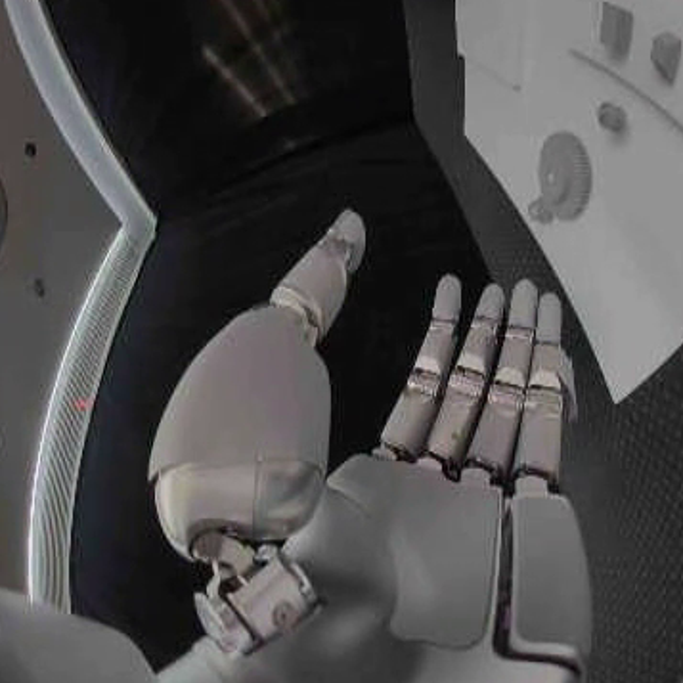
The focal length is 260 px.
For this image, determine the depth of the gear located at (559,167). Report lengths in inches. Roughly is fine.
5

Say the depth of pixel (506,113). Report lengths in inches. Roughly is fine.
7

